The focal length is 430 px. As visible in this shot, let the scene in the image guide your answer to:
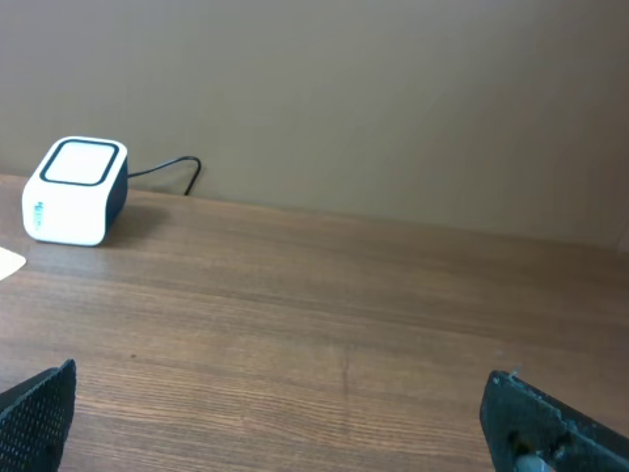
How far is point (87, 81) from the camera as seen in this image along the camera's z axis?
542mm

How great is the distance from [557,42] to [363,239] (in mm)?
345

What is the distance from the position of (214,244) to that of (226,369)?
20.1 centimetres

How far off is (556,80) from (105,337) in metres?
0.614

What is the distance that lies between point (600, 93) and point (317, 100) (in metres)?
0.372

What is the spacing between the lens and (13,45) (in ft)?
1.695

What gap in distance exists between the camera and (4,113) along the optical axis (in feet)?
1.818

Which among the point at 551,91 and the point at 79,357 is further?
the point at 551,91

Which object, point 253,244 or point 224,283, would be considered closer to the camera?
point 224,283

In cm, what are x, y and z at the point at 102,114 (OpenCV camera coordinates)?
(-29.3, -16.8, 56.3)

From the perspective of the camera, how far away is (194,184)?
0.615 meters

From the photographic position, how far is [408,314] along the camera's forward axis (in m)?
0.443

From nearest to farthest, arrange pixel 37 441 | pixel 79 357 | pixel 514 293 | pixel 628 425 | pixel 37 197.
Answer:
pixel 37 441 < pixel 79 357 < pixel 628 425 < pixel 37 197 < pixel 514 293

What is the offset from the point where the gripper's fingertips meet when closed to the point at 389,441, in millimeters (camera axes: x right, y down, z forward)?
(61, 109, 209)

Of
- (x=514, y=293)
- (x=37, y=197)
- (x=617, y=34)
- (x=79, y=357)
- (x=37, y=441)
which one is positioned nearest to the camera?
(x=37, y=441)

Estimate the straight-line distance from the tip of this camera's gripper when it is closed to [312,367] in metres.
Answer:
0.269

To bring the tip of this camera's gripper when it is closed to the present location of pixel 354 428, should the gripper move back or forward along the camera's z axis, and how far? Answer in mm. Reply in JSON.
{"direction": "forward", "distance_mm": 213}

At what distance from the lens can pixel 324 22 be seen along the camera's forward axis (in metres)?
0.529

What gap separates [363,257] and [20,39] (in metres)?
0.523

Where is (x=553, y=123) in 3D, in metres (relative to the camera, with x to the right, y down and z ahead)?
(0.323, -0.152, 0.604)

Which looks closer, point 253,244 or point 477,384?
point 477,384

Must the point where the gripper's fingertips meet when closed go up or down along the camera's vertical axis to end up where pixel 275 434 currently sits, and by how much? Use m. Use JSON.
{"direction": "down", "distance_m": 0.102}

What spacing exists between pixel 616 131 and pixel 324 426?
580 mm

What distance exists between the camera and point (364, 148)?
0.605 m

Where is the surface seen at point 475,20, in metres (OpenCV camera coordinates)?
(0.197, -0.266, 0.539)

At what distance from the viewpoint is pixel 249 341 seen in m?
0.366

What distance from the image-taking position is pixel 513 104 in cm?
58.8
